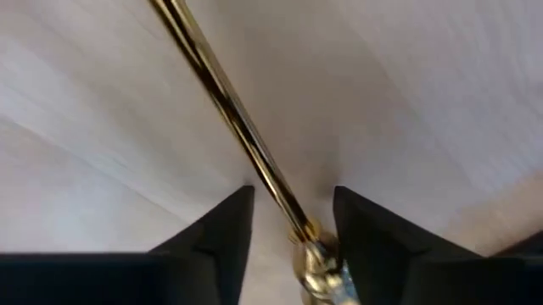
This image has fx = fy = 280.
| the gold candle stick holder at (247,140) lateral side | left |
